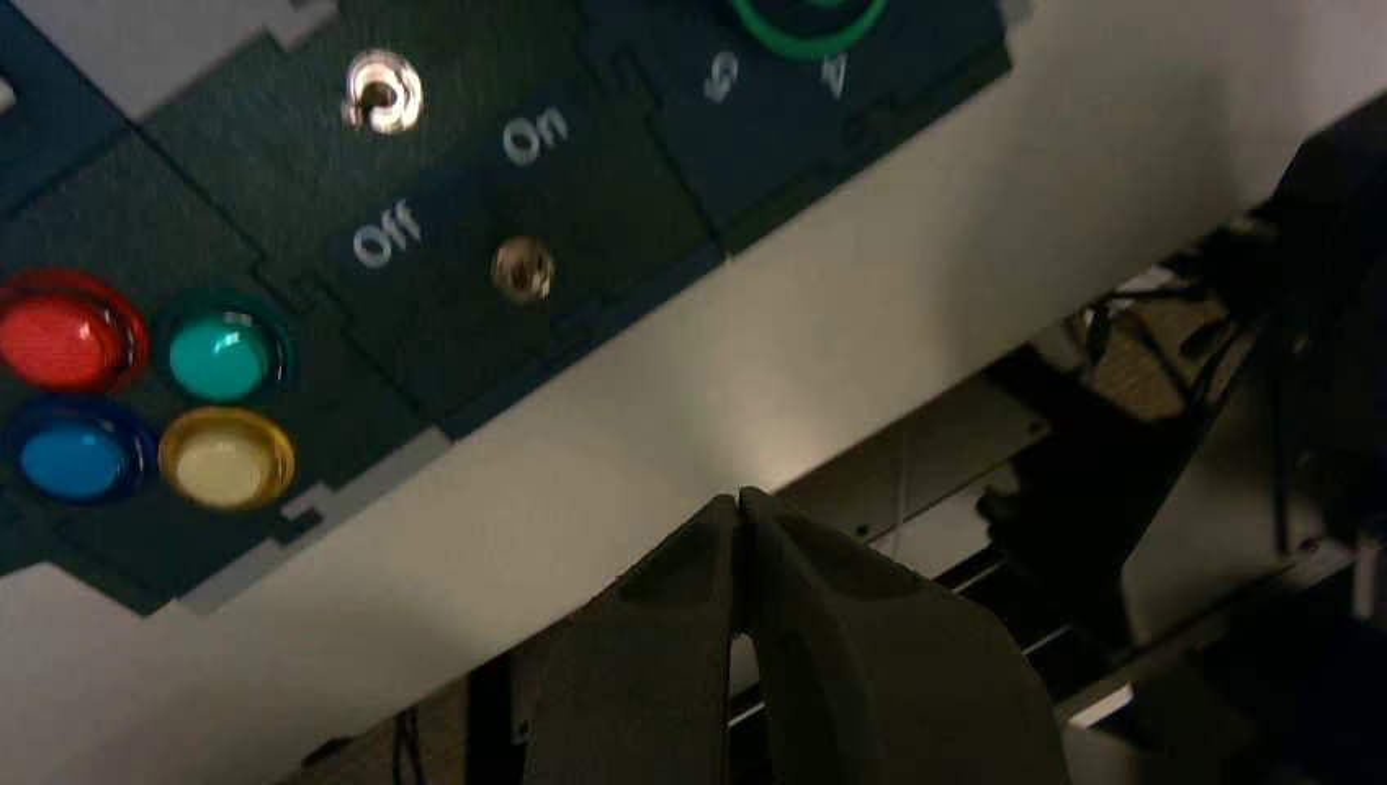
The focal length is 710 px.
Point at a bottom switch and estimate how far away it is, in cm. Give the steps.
Pixel: (522, 270)
Edge pixels: (523, 236), (523, 303)
Size in the image = 303 - 236 = 67 px
Physical size: about 1.8 cm
Distance from the camera = focal length * physical size / size in the image = 710 * 1.8 / 67 = 19.1 cm
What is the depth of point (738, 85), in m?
0.186
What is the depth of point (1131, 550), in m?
0.287
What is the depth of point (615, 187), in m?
0.191
